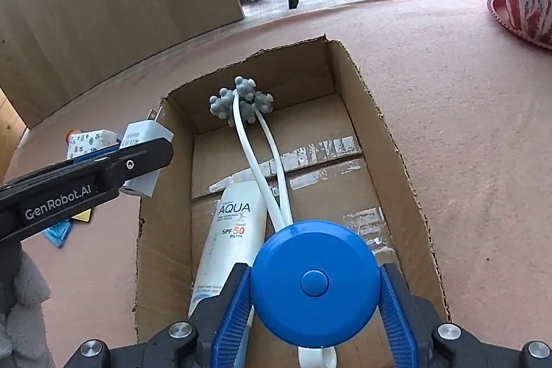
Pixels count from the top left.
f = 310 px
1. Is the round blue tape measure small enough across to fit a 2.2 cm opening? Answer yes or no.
No
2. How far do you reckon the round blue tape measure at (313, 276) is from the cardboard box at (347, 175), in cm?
14.6
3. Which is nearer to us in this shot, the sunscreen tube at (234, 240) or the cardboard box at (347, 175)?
sunscreen tube
